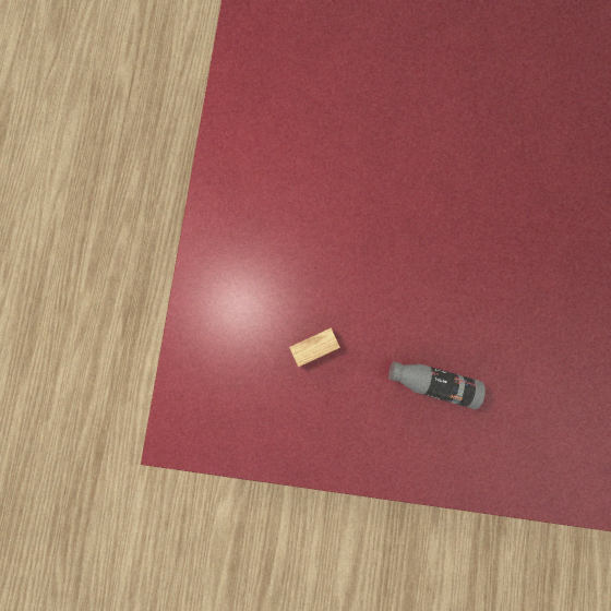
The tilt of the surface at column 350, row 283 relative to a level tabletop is 0 deg.
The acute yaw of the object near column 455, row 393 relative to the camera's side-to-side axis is 16 deg.
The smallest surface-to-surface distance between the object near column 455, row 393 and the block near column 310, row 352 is 90 mm.
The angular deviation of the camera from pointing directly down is 6 deg.
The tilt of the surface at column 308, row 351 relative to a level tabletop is 0 deg.
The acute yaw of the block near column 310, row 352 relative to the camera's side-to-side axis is 25 deg.
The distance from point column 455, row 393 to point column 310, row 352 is 231 mm.
